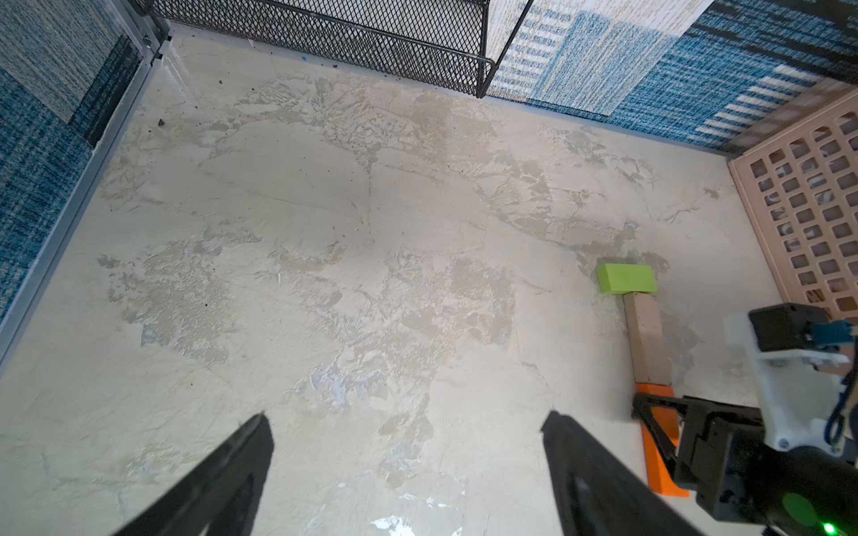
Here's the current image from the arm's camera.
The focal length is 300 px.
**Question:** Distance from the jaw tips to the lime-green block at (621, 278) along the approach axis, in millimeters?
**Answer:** 228 mm.

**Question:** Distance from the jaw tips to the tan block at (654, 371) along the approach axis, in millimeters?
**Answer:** 165 mm.

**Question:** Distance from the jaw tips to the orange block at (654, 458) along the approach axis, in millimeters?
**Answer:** 113 mm.

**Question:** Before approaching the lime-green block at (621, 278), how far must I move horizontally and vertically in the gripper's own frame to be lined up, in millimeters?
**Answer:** 224 mm to the right, then 78 mm down.

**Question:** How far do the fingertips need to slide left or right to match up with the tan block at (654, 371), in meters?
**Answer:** 0.241 m to the right.

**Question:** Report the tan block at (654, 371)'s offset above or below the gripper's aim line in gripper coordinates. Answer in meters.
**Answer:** 0.146 m down.

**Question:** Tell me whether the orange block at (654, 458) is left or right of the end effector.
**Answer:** Right.

